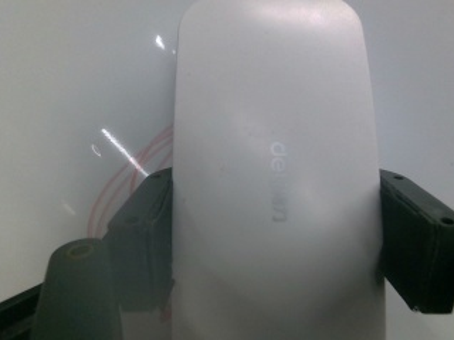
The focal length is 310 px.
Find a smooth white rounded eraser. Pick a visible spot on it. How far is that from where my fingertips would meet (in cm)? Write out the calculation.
Where the fingertips would meet: pixel (269, 187), depth ≈ 11.2 cm
Smooth white rounded eraser: pixel (277, 214), depth ≈ 8.3 cm
Ahead = object depth - fingertip depth = 8.3 - 11.2 = -2.9 cm
Right of the fingertips ≈ 0.0 cm
Down from the fingertips ≈ 0.5 cm
Distance = √(ahead² + right² + down²) = √((-2.9)² + 0.0² + 0.5²) = 2.9 cm
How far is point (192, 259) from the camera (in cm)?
8.3
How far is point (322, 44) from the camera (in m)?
0.096
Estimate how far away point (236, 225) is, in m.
0.082
